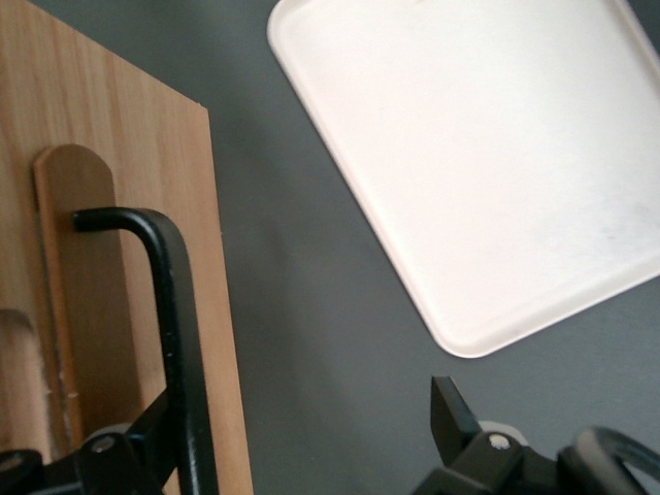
Operator: Report the depth value at the surface at (x=133, y=414).
Robot: 153 millimetres
Operator: Report the depth value at the surface at (x=402, y=151).
Robot: 376 millimetres
Operator: Report the depth value at the surface at (x=458, y=321).
Robot: 380 millimetres
Operator: Report the depth value at the surface at (x=122, y=172).
Robot: 184 millimetres
